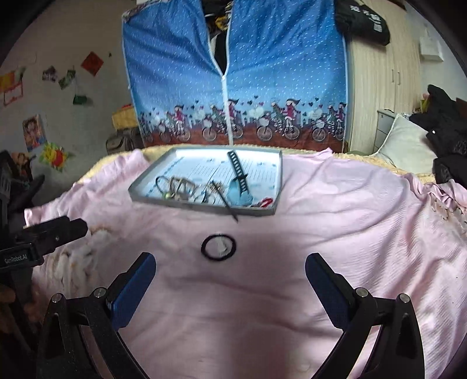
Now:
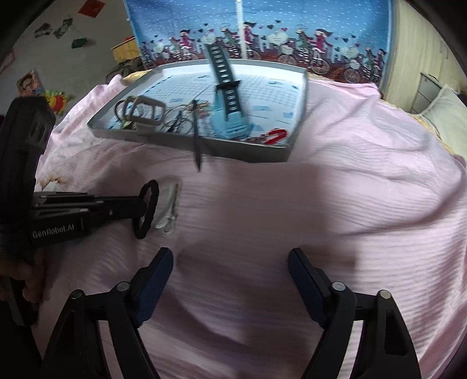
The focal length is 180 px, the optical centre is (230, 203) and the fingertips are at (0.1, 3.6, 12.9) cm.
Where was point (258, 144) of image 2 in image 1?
[257, 208]
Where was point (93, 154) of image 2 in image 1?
[141, 215]
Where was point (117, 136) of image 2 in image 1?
[156, 202]
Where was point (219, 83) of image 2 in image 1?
[237, 175]
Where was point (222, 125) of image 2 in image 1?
[238, 199]
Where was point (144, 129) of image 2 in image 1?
[182, 200]
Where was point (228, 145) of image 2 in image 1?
[243, 210]
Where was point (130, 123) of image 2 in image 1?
[173, 195]
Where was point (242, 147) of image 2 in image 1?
[249, 211]
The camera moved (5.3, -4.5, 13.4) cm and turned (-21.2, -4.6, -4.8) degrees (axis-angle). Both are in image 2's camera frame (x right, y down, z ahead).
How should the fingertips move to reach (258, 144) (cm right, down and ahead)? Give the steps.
In image 1: (257, 208)
Lens distortion: too large to triangulate
Depth by eye ≈ 14.5 cm
Right of the camera ≈ 2.3 cm
Down from the camera ≈ -4.9 cm
From the fingertips = (right, down, depth) − fingertips = (2.3, -4.9, 14.5) − (0.1, 3.6, 12.9) = (2.2, -8.5, 1.6) cm
Is that point where the fingertips would close? no
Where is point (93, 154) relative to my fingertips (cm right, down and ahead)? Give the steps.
In image 1: (141, 215)
Lens distortion: too large to triangulate
Depth by eye ≈ 21.5 cm
Right of the camera ≈ -21.6 cm
Down from the camera ≈ -7.6 cm
From the fingertips = (right, down, depth) − fingertips = (-21.6, -7.6, 21.5) − (0.1, 3.6, 12.9) = (-21.7, -11.2, 8.6) cm
Is that point where the fingertips would close? no
